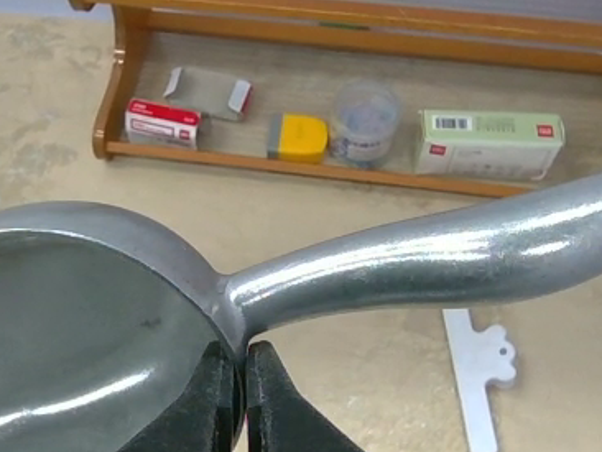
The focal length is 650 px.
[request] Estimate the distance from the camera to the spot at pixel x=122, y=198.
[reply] ~58.6 cm
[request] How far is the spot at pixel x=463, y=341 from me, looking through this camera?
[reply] ~50.9 cm
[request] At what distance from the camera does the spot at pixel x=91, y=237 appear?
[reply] ~12.7 cm
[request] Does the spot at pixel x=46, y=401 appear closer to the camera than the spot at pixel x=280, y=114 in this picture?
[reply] yes
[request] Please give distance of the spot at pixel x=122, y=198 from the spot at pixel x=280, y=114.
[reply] ~16.4 cm
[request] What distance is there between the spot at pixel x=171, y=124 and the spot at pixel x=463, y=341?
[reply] ~31.0 cm
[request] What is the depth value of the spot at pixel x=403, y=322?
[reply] ~52.4 cm
